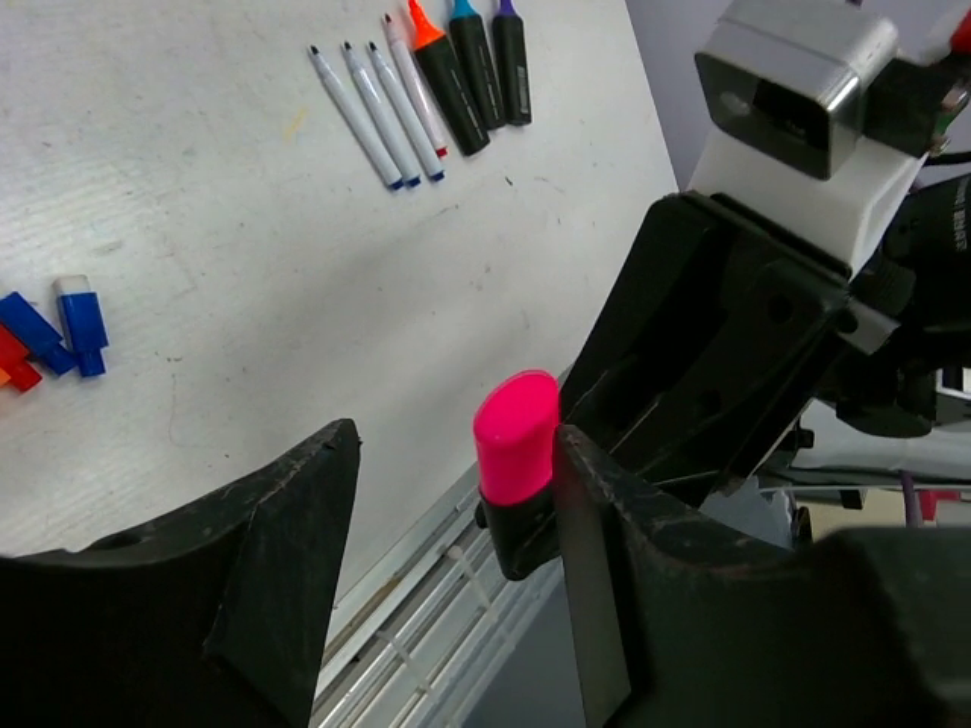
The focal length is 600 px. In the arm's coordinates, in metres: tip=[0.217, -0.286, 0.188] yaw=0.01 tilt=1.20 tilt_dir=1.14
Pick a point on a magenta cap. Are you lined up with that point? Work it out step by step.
Magenta cap: pixel (513, 425)
Going straight down, the gripper lands at: (452, 436)
Gap right in the picture ≈ 0.007 m
Gap up in the picture ≈ 0.003 m
Picture right, in the arm's axes = (cos(yaw), sin(yaw)) = (cos(0.01), sin(0.01)) = (1.000, 0.010)
Picture up, in the arm's axes = (-sin(yaw), cos(yaw)) = (-0.010, 1.000)
Move = gap right * picture right + gap up * picture up = 0.007 * (1.000, 0.010) + 0.003 * (-0.010, 1.000) = (0.007, 0.003) m
Goal = tip + move = (0.217, -0.286) + (0.007, 0.003) = (0.224, -0.283) m
Length of the move = sqrt(0.007^2 + 0.003^2) = 0.008 m
Lined up (within 0.02 m)? 0.008 < 0.02, so yes
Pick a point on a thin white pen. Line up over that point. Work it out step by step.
Thin white pen: pixel (352, 112)
Going straight down, the gripper lands at: (452, 436)
Gap right in the picture ≈ 0.079 m (as if seen from straight overhead; perspective puts the point's pixel left of the landing spot)
Gap up in the picture ≈ 0.183 m
Picture right, in the arm's axes = (cos(yaw), sin(yaw)) = (cos(0.01), sin(0.01)) = (1.000, 0.010)
Picture up, in the arm's axes = (-sin(yaw), cos(yaw)) = (-0.010, 1.000)
Move = gap right * picture right + gap up * picture up = 0.079 * (1.000, 0.010) + 0.183 * (-0.010, 1.000) = (0.077, 0.184) m
Goal = tip + move = (0.217, -0.286) + (0.077, 0.184) = (0.294, -0.102) m
Length of the move = sqrt(0.077^2 + 0.184^2) = 0.199 m
Lined up before the move (within 0.02 m)? 0.199 >= 0.02, so no
